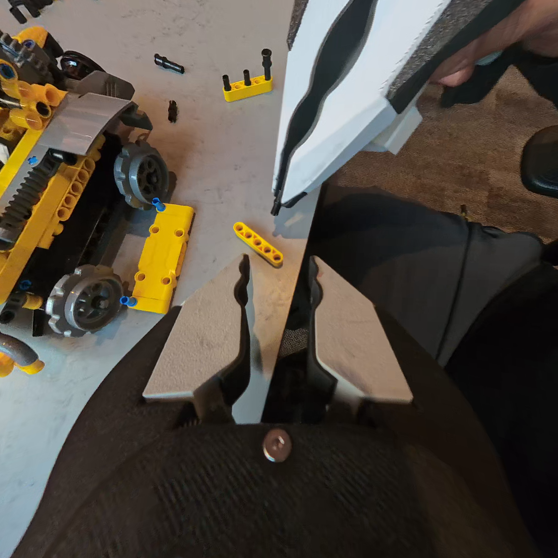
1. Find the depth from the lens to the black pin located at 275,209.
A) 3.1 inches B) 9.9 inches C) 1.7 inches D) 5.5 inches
D
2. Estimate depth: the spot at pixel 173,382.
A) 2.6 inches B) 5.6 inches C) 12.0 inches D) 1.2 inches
A
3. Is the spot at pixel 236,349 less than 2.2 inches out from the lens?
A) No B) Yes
A
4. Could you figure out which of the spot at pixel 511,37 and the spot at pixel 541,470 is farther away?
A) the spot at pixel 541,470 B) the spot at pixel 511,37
A
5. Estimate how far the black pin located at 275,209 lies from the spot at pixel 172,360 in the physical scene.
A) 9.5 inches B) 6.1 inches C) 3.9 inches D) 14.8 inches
C
